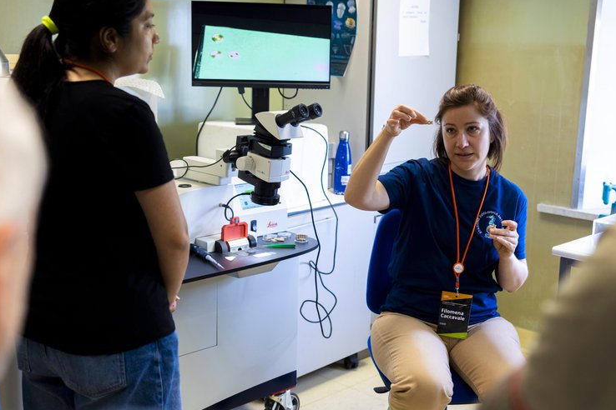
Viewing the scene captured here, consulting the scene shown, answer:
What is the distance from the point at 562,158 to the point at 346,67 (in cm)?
112

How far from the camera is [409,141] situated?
3797mm

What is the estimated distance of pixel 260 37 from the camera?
3287 mm

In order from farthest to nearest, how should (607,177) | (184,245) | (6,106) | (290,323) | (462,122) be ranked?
(607,177)
(290,323)
(462,122)
(184,245)
(6,106)

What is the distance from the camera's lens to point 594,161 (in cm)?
387

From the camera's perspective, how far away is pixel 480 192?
2614 millimetres

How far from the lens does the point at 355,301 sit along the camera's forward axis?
3599mm

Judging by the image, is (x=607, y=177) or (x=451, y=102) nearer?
(x=451, y=102)

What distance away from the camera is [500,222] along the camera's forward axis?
259 centimetres

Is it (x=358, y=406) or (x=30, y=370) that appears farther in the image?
(x=358, y=406)

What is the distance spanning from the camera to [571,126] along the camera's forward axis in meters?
3.81

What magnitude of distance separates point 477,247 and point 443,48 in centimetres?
165

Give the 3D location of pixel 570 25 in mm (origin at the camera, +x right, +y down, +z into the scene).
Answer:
(1218, -835, 3758)

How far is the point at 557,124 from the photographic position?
386 centimetres

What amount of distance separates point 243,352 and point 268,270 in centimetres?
32

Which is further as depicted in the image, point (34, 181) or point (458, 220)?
point (458, 220)

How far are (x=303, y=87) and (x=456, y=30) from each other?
1.04 metres

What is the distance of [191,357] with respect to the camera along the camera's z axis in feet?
9.46

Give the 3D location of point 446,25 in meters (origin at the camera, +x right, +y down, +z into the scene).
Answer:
(0.67, -0.87, 3.93)

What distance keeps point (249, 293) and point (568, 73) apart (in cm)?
188

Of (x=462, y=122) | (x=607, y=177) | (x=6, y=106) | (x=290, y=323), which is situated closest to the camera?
(x=6, y=106)

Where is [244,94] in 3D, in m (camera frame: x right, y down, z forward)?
(-0.29, -0.51, 3.77)

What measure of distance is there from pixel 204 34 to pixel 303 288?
3.57 feet
